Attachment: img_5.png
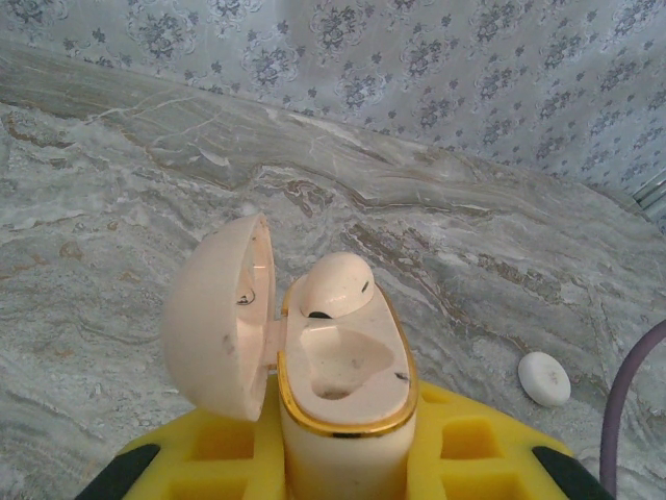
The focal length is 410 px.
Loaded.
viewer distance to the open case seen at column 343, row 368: 69 mm
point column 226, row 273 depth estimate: 63 mm
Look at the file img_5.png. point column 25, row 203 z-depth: 285 mm
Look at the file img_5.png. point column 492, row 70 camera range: 507 mm
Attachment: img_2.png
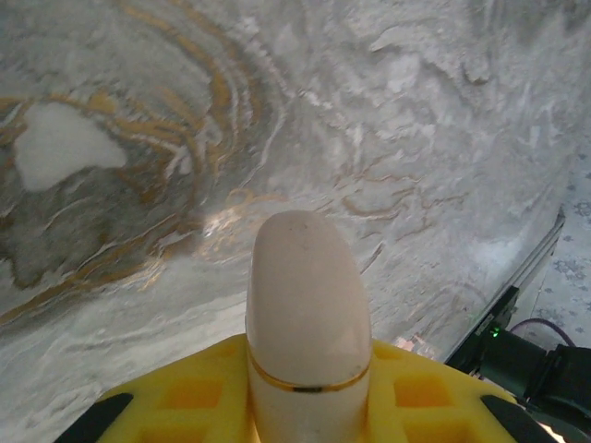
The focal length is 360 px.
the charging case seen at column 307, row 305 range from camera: 61 mm
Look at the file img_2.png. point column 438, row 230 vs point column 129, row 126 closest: point column 129, row 126
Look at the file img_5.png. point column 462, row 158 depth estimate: 580 mm
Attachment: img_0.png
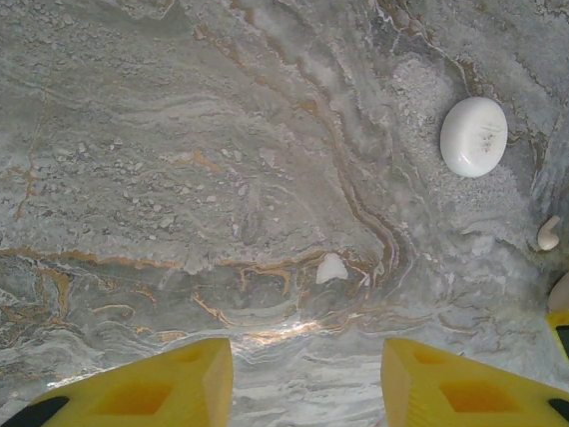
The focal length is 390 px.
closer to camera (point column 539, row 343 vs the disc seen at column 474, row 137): the disc seen at column 474, row 137
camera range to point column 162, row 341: 189 mm
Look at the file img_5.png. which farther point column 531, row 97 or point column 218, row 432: point column 531, row 97
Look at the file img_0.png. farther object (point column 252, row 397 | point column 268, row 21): point column 252, row 397
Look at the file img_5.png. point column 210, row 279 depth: 63 mm
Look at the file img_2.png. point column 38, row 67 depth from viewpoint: 73 mm
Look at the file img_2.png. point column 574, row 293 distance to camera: 615 mm
